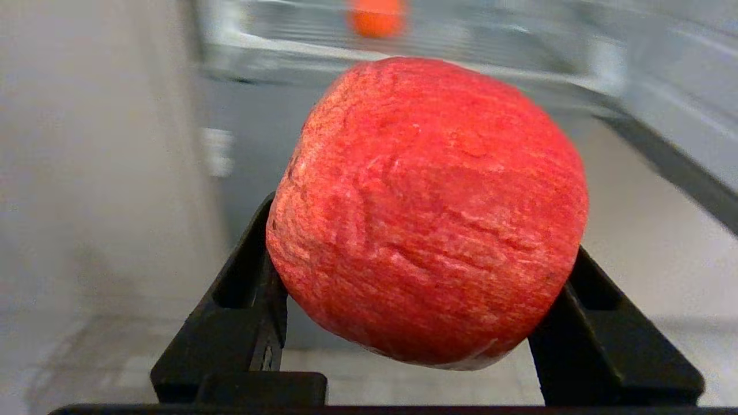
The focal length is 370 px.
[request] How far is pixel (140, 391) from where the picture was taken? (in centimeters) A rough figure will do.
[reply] about 83 cm
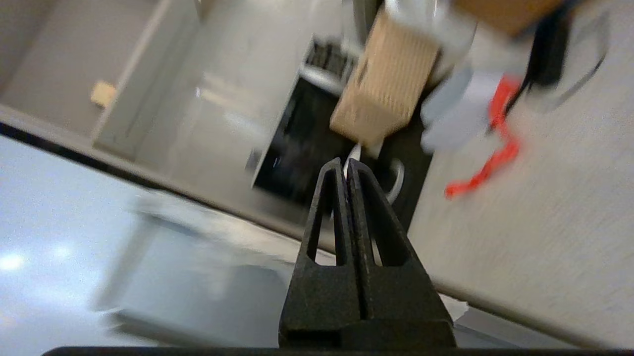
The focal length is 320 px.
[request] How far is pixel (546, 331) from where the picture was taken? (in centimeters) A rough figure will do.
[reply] about 28 cm
